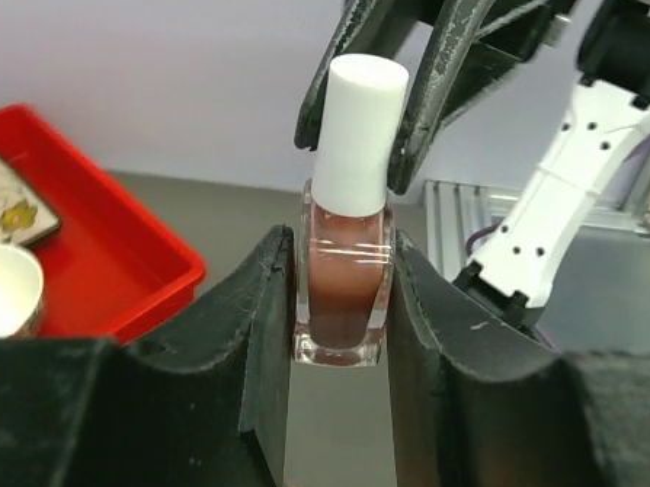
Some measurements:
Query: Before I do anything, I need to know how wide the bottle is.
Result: 1.9 cm
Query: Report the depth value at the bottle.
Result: 11.7 cm
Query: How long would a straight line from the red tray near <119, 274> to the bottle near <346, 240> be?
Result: 61.6 cm
